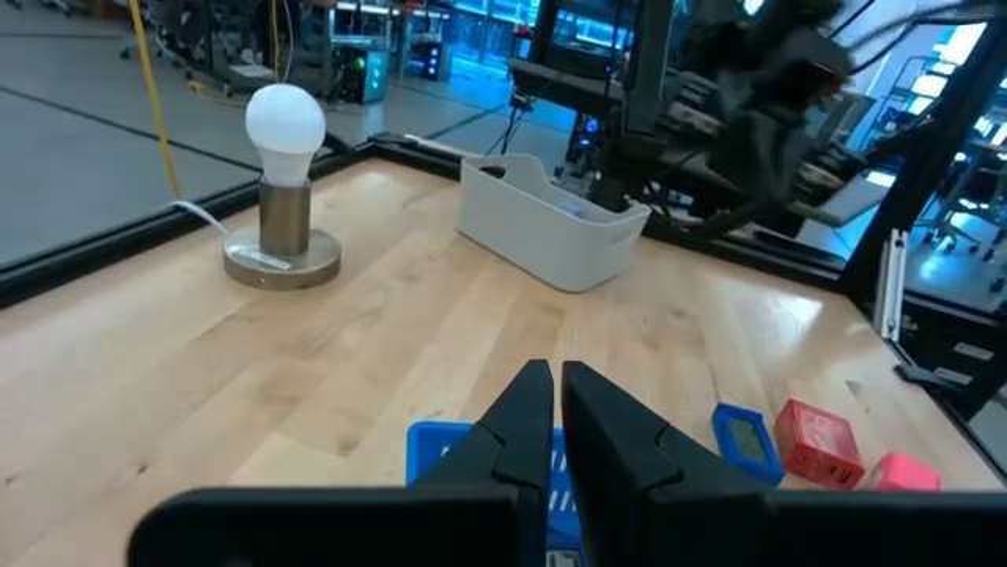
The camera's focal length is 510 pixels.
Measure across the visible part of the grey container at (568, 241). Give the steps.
Actual span ≈ 20.8 cm
Edge pixels: (462, 186), (629, 259)
Span in pixels = √((629 − 462)² + (259 − 186)²) = 182 px
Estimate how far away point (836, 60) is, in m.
0.395
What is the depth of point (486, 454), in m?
0.065
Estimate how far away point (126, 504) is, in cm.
23.8
